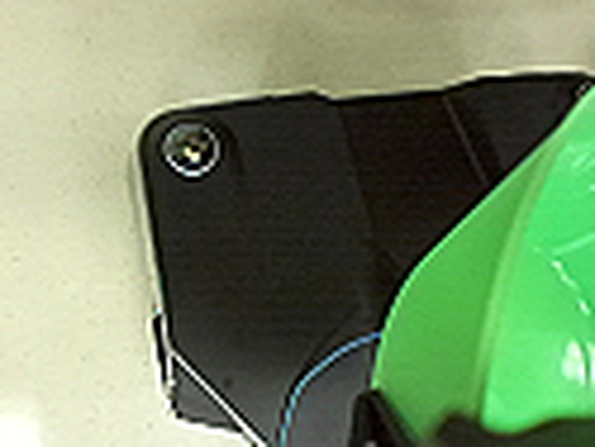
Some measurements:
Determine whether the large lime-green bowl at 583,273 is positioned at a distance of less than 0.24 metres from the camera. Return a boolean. true
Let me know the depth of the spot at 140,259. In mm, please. 700
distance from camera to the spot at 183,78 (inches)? 30.1
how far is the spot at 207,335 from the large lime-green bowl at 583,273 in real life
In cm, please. 31.2
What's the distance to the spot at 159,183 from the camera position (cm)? 43.4
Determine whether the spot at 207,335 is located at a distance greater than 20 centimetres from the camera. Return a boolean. true
